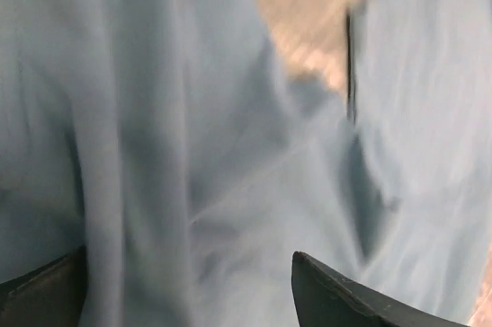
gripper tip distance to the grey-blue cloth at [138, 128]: 58 mm.
